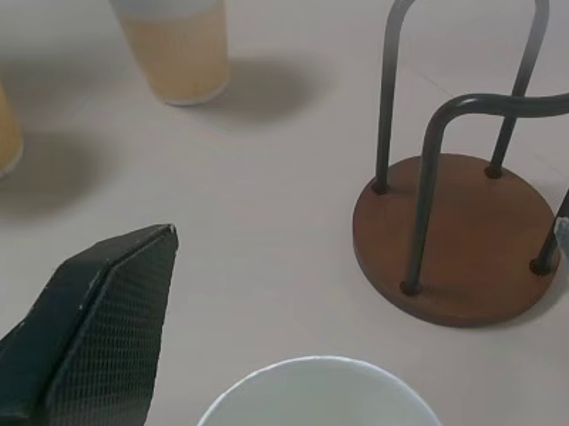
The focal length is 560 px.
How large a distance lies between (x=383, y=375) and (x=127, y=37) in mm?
253

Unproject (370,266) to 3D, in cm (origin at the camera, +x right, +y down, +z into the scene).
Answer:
(4.1, 2.5, 26.8)

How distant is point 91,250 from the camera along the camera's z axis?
3.32 inches

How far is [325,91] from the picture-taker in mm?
369

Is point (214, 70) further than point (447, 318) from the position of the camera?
Yes

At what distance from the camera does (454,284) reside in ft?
0.844

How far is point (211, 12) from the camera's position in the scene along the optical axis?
32.5 centimetres

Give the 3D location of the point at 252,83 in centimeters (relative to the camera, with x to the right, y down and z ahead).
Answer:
(-2.1, -8.9, 37.8)

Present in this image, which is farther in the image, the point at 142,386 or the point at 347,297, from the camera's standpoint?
the point at 347,297

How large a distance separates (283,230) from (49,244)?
12.5 centimetres

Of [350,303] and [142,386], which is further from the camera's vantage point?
[350,303]

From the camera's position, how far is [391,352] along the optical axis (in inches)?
9.82

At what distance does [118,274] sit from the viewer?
76 millimetres

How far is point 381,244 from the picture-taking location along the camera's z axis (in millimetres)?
275

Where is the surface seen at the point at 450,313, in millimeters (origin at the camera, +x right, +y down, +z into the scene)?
(74, 45, 249)

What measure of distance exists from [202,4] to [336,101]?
103 millimetres

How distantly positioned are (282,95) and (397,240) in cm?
14.3

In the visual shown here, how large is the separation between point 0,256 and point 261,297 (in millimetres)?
142

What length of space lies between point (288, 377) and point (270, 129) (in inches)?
8.00

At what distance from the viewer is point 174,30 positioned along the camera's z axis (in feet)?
1.045

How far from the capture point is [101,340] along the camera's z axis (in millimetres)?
70

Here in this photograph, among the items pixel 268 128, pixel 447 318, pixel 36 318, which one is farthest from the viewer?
pixel 268 128

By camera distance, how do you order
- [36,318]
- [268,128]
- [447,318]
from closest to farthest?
[36,318] < [447,318] < [268,128]
